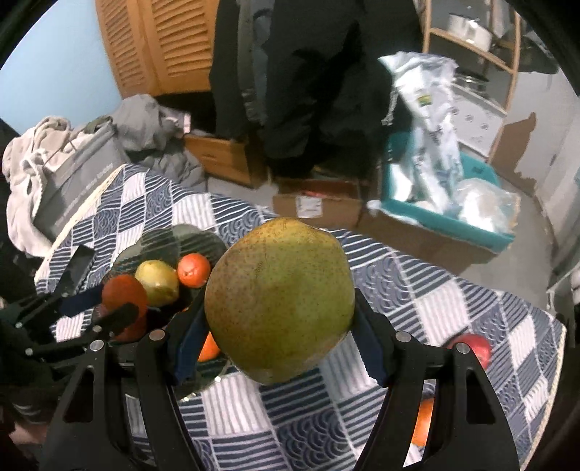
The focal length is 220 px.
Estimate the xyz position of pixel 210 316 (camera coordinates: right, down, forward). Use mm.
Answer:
(-32, 37, 93)

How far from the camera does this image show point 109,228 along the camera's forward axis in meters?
0.368

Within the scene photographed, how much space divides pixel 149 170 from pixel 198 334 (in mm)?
492

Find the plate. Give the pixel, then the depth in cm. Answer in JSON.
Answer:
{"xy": [160, 241], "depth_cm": 33.3}

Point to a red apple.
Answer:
[473,346]

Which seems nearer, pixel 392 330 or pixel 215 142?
pixel 392 330

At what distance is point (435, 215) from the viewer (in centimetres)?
35.3

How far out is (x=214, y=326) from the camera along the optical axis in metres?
0.092

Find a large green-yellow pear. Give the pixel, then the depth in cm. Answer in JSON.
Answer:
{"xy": [279, 301], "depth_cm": 8.4}

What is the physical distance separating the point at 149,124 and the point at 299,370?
2.752 ft

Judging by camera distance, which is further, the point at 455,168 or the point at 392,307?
the point at 455,168

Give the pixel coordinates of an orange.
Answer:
(424, 422)

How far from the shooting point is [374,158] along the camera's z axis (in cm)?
50.9

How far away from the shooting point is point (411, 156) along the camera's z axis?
1.318ft

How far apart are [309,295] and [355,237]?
9.03 inches

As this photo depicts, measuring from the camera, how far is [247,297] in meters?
0.085

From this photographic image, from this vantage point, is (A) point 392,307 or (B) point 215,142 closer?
(A) point 392,307

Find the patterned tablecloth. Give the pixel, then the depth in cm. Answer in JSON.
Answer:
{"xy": [417, 290], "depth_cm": 24.8}

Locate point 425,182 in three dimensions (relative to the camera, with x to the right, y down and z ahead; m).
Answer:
(0.308, -0.111, 0.396)

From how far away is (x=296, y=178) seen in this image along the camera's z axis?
30.00 inches

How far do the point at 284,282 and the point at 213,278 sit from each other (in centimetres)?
3.5

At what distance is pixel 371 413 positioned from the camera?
0.590ft
